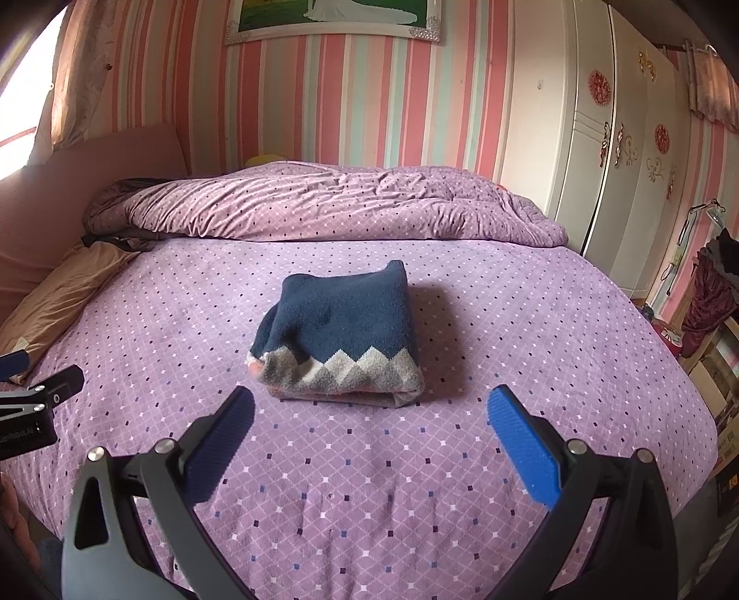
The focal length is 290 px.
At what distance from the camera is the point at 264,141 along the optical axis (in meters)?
1.51

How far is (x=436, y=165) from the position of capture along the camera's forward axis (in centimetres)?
166.4

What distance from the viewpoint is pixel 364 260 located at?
0.79m

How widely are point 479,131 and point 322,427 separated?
190.5 centimetres

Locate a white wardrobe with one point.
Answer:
(614, 161)

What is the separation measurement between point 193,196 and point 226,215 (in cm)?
18.2

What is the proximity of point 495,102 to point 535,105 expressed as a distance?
0.34 m

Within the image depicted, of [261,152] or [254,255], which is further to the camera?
[261,152]

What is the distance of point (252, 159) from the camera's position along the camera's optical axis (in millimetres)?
1442

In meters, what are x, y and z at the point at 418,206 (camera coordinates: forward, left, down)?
(0.934, -0.171, -0.334)

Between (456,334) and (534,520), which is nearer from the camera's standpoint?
(534,520)

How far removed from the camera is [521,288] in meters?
0.71

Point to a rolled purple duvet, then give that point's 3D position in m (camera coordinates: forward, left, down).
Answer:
[323,203], at (0.887, 0.151, -0.328)

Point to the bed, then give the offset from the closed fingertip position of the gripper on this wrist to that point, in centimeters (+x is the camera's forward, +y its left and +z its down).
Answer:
(530, 324), offset (46.0, -37.7, 1.3)

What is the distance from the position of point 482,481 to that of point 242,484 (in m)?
0.31

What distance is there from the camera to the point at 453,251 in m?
0.88

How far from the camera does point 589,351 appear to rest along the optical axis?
505 mm

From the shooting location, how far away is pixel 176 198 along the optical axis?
0.82 m

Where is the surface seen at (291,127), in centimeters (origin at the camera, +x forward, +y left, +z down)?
(147.8, 48.3, -109.0)

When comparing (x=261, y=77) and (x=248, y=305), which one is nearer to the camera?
(x=248, y=305)
